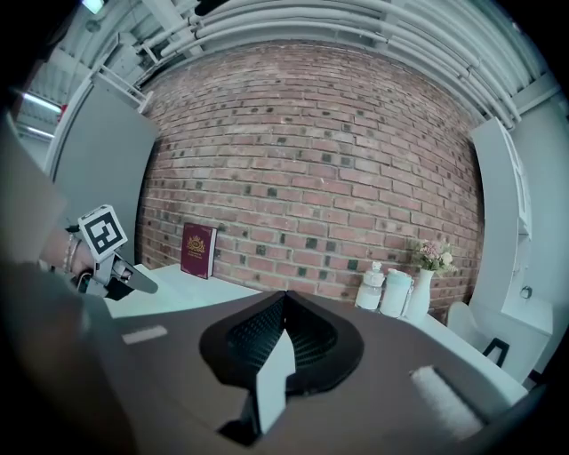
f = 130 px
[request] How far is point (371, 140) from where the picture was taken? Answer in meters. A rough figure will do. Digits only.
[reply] 0.48
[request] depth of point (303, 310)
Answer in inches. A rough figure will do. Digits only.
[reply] 3
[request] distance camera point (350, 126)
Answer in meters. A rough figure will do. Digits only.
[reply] 0.49
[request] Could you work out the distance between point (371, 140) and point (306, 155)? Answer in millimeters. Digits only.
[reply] 309
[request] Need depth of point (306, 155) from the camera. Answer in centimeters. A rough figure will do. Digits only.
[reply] 51
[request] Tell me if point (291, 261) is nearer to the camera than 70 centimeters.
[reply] yes
